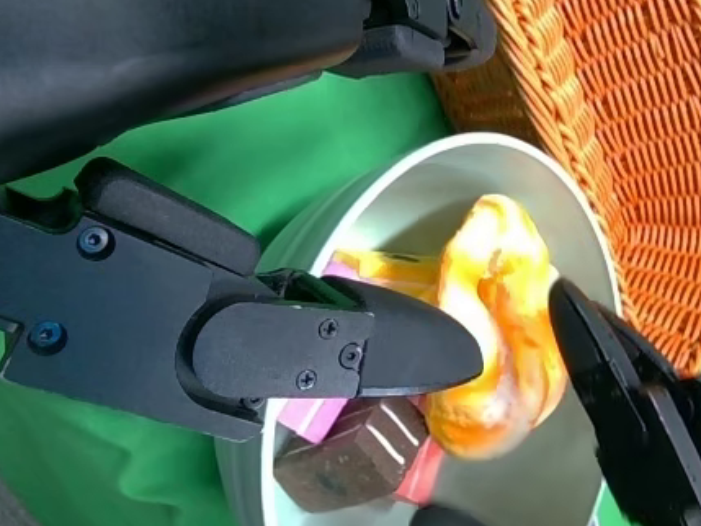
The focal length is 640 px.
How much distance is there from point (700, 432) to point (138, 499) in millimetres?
217

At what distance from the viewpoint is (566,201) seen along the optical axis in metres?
0.28

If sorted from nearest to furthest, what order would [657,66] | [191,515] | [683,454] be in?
[683,454]
[191,515]
[657,66]

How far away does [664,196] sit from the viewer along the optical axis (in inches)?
17.21

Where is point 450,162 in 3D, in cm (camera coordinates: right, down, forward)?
(4.1, -4.1, 25.7)

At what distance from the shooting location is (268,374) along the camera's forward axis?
102mm

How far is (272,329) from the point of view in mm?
99

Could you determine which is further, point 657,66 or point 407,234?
point 657,66

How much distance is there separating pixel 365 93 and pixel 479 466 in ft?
0.64

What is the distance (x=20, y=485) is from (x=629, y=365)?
0.24m

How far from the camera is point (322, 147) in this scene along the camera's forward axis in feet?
0.98

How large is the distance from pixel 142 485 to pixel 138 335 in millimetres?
194

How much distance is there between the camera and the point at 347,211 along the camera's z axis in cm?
19.1

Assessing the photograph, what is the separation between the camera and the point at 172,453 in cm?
26.5

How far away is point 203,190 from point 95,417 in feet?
0.32

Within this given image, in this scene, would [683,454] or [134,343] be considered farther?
[683,454]

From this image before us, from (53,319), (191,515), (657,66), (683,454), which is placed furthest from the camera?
(657,66)

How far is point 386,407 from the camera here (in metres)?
0.24

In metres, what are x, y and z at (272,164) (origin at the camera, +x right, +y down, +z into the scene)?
(-0.035, -0.044, 0.284)

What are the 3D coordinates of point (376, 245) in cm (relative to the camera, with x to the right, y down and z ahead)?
(1.2, -0.8, 30.2)

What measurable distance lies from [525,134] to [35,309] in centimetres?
25.2

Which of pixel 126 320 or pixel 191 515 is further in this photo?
pixel 191 515

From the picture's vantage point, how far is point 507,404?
0.812ft
